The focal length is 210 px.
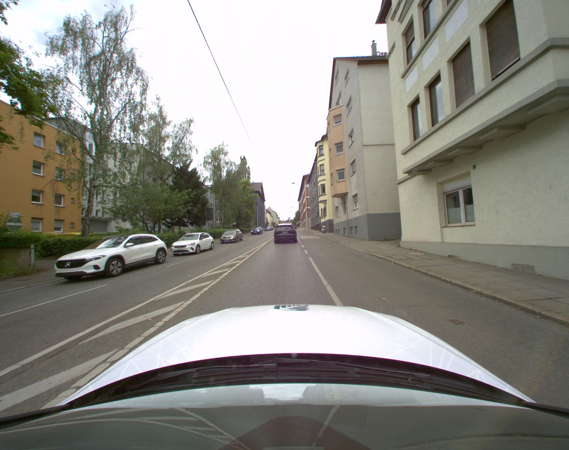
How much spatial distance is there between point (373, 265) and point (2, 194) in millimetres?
29317

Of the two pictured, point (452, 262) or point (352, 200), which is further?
point (352, 200)

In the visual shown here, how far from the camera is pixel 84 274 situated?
7530 millimetres

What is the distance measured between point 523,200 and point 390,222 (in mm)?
11263

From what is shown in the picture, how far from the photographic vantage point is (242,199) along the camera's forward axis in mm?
45482

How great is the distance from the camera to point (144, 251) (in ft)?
32.4

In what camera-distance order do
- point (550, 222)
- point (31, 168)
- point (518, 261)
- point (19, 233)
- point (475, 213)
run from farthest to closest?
point (31, 168) > point (19, 233) > point (475, 213) > point (518, 261) > point (550, 222)

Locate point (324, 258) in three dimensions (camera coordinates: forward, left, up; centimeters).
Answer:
(1007, -168, -162)

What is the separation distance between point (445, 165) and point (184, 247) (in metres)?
14.7

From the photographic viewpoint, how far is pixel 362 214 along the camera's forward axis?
17.9 metres

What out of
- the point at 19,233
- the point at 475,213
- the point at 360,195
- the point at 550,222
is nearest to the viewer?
the point at 550,222

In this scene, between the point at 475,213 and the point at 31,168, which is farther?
the point at 31,168

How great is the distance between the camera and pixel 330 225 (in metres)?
33.8

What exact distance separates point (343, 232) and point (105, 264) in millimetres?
21319

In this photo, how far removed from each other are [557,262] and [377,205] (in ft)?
40.2

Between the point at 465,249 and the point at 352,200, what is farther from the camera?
the point at 352,200

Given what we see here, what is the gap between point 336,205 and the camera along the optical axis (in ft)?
89.5

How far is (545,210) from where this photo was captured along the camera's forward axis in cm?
522

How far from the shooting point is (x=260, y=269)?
26.2 feet

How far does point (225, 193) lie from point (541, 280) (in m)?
39.6

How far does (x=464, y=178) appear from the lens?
25.7ft

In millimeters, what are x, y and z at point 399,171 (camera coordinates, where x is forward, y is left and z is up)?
(11896, -6212, 2899)

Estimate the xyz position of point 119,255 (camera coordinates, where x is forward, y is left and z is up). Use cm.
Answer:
(844, 672, -126)
